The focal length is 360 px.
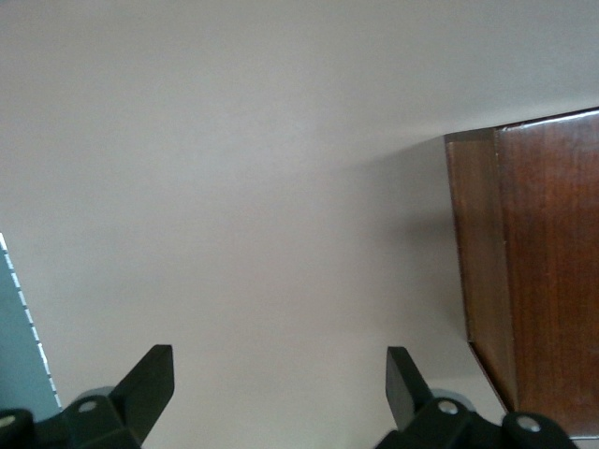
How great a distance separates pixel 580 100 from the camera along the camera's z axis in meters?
0.504

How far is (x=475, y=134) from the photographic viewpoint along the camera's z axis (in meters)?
0.396

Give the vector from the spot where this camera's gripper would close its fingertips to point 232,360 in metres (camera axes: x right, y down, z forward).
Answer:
(-0.121, 0.187, 0.518)

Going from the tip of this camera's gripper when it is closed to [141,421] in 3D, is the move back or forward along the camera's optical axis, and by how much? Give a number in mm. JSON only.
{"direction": "back", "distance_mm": 40}

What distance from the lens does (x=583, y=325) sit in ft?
1.187

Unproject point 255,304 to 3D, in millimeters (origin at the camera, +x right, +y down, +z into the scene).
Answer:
(-85, 136, 650)

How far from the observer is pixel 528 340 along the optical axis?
0.374m

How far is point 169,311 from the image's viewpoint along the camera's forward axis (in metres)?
0.680

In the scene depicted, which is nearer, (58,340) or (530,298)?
(530,298)

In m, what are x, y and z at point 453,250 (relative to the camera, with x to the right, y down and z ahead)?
(0.240, 0.034, 0.575)

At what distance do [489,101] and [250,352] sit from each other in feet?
1.883

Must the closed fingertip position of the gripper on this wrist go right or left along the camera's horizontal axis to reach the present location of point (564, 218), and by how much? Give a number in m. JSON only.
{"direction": "right", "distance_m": 0.261}

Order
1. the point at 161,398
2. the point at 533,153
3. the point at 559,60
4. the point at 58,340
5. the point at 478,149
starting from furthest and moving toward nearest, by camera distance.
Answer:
the point at 58,340 → the point at 559,60 → the point at 478,149 → the point at 533,153 → the point at 161,398

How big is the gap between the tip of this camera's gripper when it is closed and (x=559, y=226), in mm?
321

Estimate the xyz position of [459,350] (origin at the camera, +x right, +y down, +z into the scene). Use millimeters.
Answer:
(265, 206, 610)

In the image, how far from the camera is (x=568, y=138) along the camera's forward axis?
1.078 feet

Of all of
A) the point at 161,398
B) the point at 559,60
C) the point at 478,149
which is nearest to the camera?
the point at 161,398

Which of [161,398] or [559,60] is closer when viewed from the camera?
[161,398]

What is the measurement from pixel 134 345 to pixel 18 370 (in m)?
0.288

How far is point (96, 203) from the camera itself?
0.656 meters

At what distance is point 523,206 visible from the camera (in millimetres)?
347

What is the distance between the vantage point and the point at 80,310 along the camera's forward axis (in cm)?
70.9

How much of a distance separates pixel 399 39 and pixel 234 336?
0.564 m

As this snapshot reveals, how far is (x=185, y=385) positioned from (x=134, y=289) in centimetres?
21.6

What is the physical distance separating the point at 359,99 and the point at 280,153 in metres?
0.149

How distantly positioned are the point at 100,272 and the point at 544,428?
741 millimetres
